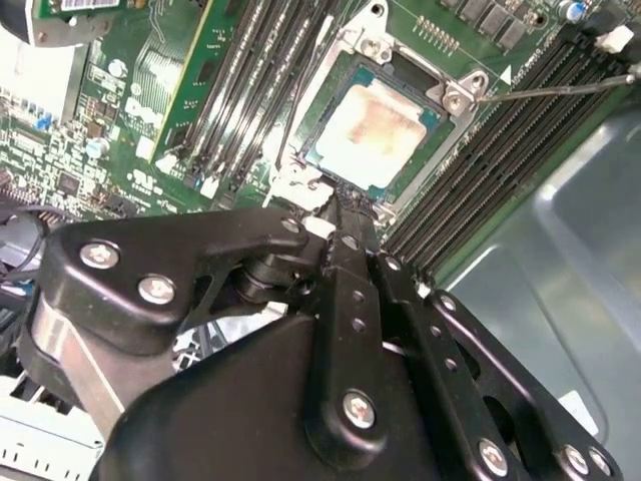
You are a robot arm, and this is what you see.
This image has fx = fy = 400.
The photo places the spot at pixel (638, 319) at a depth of 5 inches.
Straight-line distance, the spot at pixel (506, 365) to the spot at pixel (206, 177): 6 inches.
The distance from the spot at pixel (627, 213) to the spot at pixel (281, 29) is 6 inches.
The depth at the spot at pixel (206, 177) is 8 inches.
